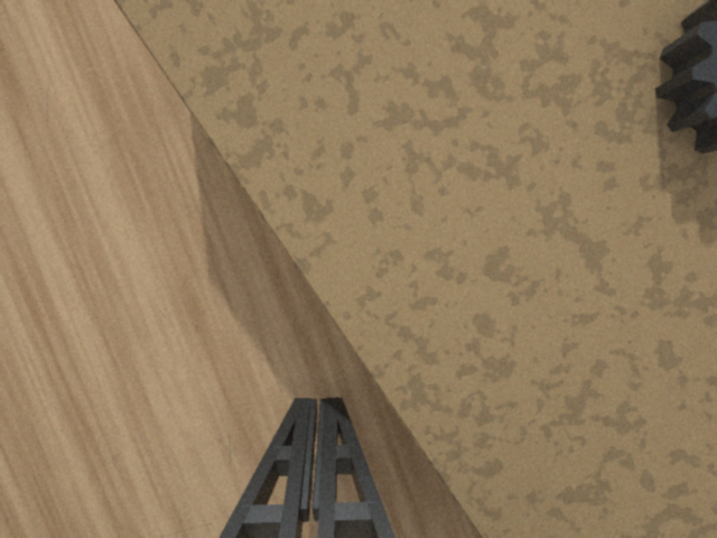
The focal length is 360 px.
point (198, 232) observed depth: 12 centimetres
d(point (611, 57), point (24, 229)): 17 centimetres
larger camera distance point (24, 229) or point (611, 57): point (24, 229)
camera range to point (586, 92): 7 centimetres
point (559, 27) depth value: 7 centimetres
